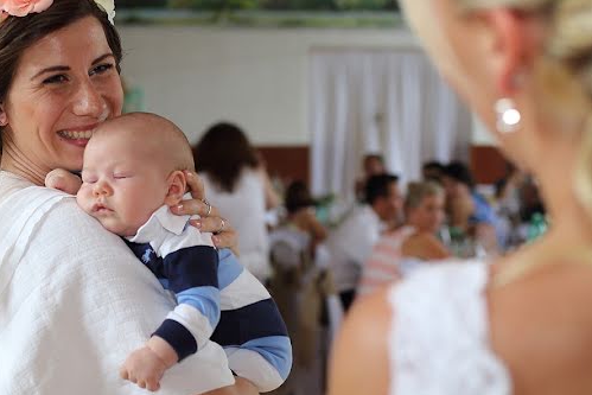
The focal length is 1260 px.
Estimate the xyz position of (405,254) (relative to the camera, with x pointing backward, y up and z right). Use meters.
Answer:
(-6.33, -0.29, 0.55)

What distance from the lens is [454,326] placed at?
94 cm

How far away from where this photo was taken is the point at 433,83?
17.9m

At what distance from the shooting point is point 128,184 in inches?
71.9

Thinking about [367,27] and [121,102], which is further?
[367,27]

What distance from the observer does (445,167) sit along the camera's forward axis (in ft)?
32.0

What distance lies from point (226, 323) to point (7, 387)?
14.2 inches

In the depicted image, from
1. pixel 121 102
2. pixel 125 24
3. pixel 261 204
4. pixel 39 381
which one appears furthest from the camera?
pixel 125 24

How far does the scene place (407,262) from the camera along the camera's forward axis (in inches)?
247

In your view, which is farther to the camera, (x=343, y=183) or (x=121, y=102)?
(x=343, y=183)

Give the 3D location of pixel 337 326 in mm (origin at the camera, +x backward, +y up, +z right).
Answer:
(-7899, -814, 262)

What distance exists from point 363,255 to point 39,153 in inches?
242

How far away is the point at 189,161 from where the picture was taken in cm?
193

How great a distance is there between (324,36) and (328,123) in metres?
1.23

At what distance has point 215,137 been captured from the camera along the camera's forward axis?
695cm

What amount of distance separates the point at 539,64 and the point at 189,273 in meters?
0.94

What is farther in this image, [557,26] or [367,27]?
[367,27]

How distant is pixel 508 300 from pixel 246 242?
5.95 m

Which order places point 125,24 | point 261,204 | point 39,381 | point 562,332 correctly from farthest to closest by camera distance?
1. point 125,24
2. point 261,204
3. point 39,381
4. point 562,332

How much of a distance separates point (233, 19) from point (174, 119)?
1.60 metres

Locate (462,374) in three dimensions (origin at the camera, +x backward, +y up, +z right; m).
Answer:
(-0.93, -0.13, 0.12)

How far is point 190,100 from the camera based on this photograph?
17257 millimetres

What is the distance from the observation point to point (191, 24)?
56.6 ft
